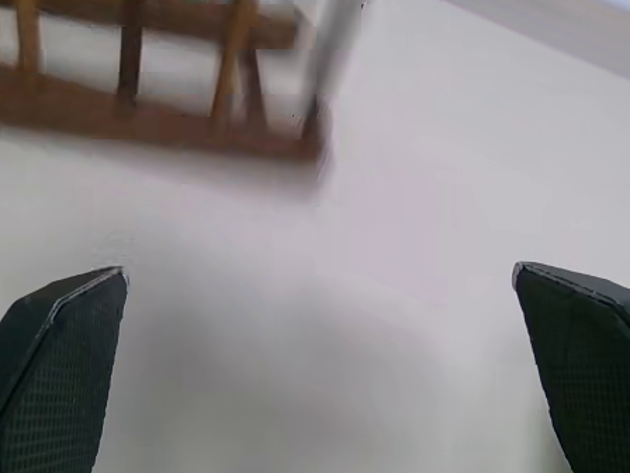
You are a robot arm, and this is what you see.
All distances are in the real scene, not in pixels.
The straight-line distance between pixel x=7, y=109 and pixel x=587, y=375 is 20.9 centimetres.
Given pixel x=521, y=289 and pixel x=87, y=359, the farther one from the lens is pixel x=521, y=289.
In the comparison between pixel x=568, y=310 and pixel x=7, y=109, the closer to the camera is pixel x=568, y=310.
The distance between the lens and pixel x=40, y=135 is 21.8 centimetres.
The distance from the camera to pixel x=587, y=375 is 8.3 centimetres.
